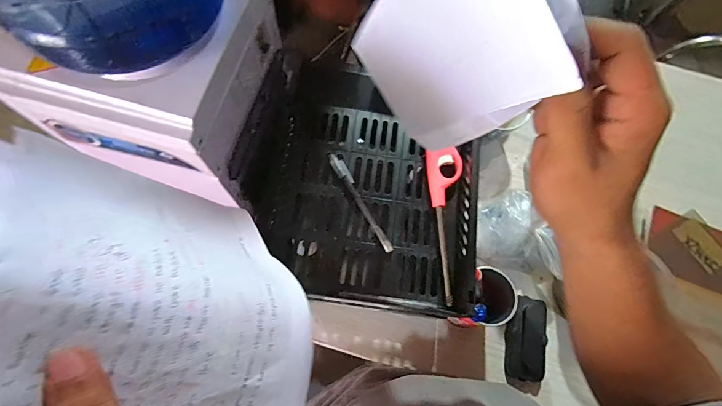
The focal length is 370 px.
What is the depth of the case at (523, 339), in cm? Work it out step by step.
Edges: (525, 295), (525, 381)
Real span across the view ≈ 11.8 cm
Span in pixels = 381 - 295 = 86 px
Distance from the camera = focal length · real span / span in pixels = 370 · 11.8 / 86 = 50.8 cm
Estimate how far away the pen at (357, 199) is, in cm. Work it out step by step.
Edges: (331, 153), (391, 252)
Real span across the view ≈ 14.5 cm
Span in pixels = √((391 - 331)² + (252 - 153)²) = 116 px
Distance from the camera = focal length · real span / span in pixels = 370 · 14.5 / 116 = 46.2 cm
